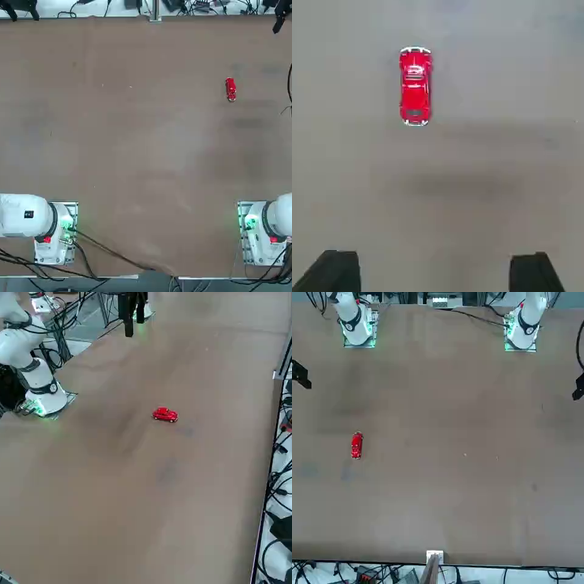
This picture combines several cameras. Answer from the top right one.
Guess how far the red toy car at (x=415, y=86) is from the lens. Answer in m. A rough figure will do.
About 0.51 metres
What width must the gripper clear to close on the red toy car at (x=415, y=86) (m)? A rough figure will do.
About 0.04 metres
